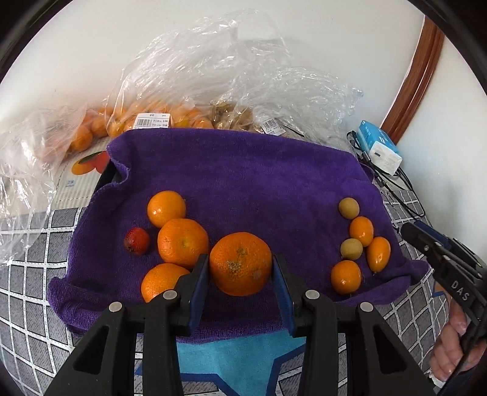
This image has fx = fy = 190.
**How wide is the big orange, for grasping purposes? A rough figure will do.**
37 mm

**Between the big orange and the purple towel, which is at greater depth?**
the purple towel

